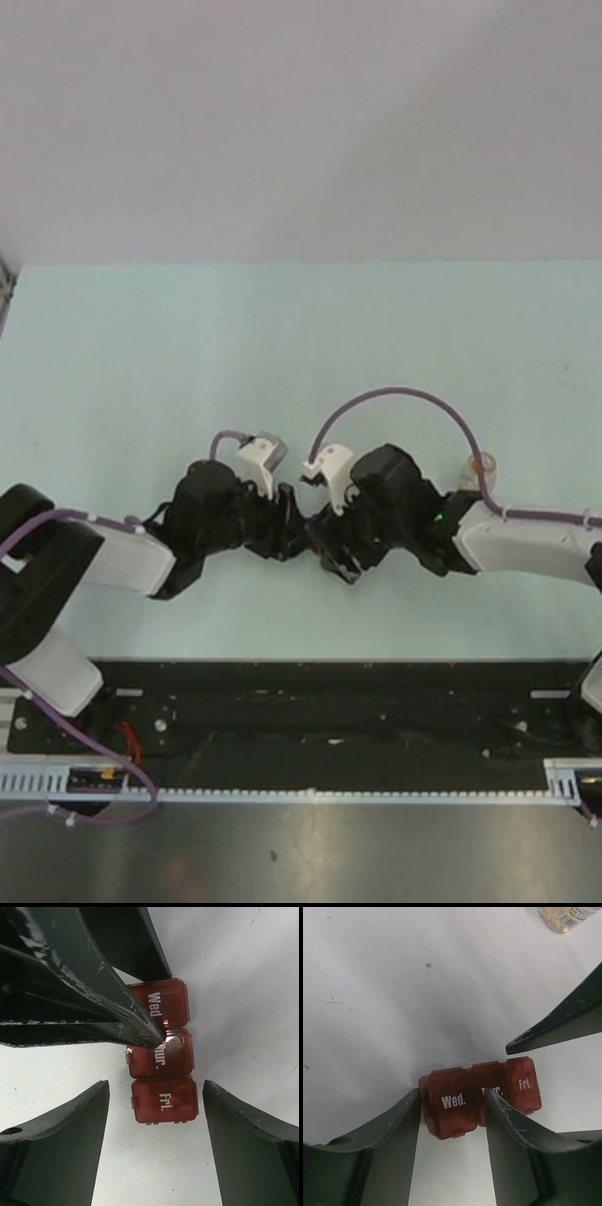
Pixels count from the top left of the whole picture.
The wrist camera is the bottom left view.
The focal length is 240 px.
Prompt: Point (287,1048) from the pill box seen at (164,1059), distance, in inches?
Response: roughly 3.2 in

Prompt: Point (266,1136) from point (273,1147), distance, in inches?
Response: roughly 0.3 in

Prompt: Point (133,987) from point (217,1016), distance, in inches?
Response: roughly 2.3 in

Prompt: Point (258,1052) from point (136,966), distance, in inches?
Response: roughly 3.8 in

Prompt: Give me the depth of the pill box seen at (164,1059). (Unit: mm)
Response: roughly 146 mm

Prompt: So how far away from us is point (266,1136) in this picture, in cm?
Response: roughly 6.6 cm

